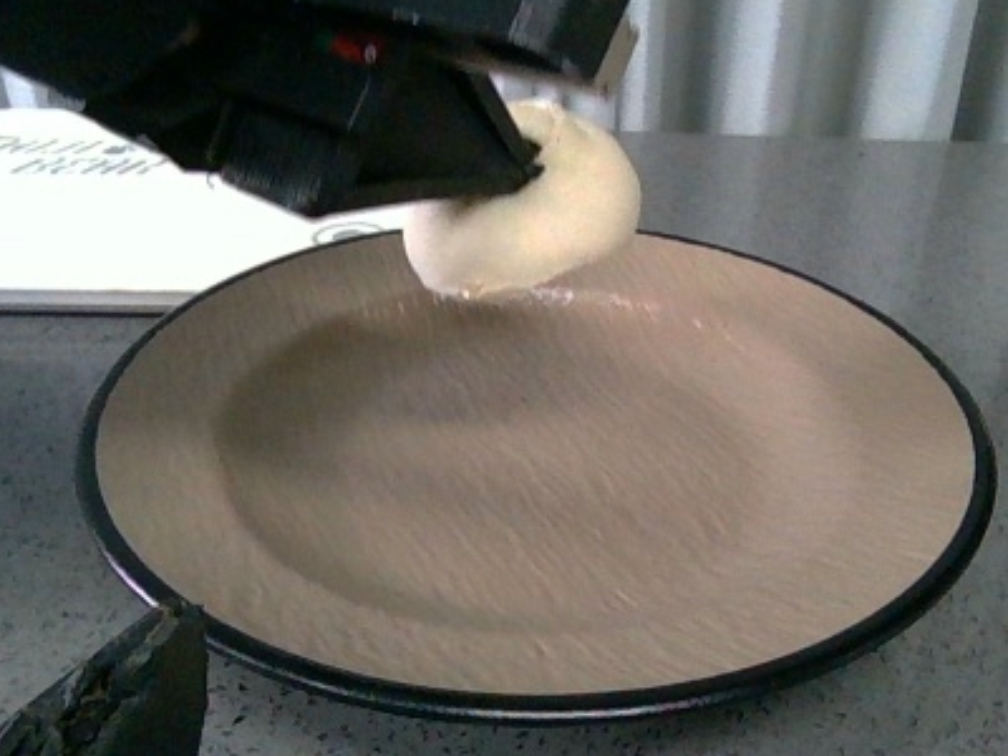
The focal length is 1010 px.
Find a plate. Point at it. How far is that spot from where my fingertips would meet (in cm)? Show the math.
Where the fingertips would meet: pixel (588, 633), depth ≈ 10.0 cm
Plate: pixel (664, 482), depth ≈ 27.8 cm
Ahead = object depth − fingertip depth = 27.8 − 10.0 = 17.8 cm
Right of the fingertips ≈ 3.5 cm
Down from the fingertips ≈ -0.2 cm
Total distance = √(ahead² + right² + down²) = √(17.8² + 3.5² + (-0.2)²) = 18.1 cm
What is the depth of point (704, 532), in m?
0.260
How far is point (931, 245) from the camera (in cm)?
49.0
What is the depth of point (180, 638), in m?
0.095
